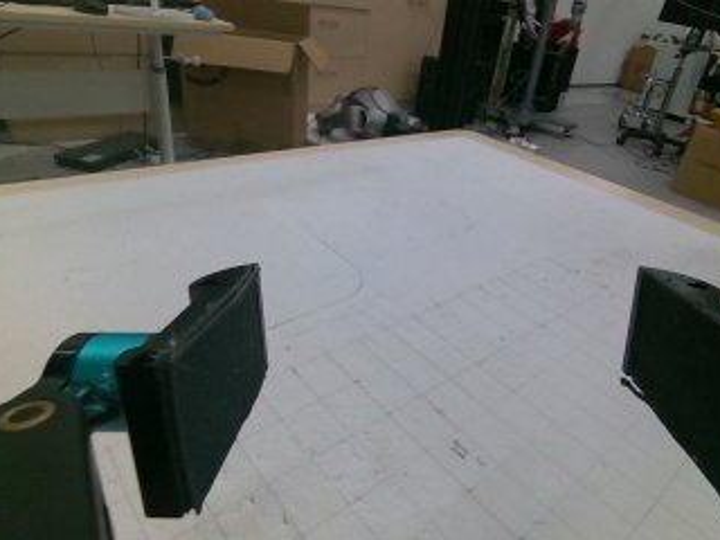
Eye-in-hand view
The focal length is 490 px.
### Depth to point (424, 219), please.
392 millimeters.

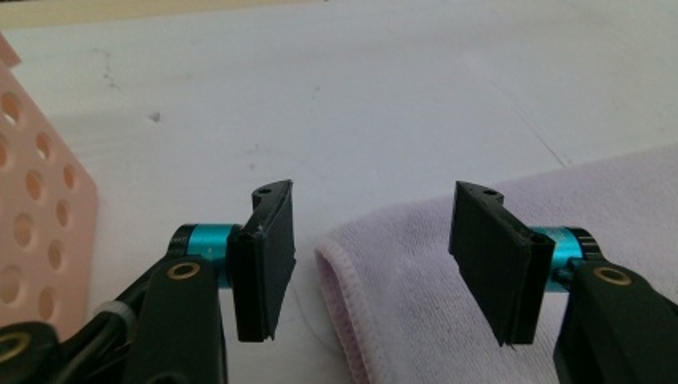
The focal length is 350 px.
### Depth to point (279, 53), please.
208 millimeters.

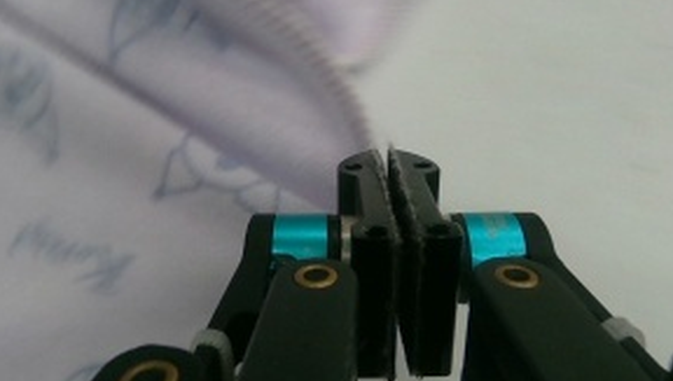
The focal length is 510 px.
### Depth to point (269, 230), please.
80 millimeters.

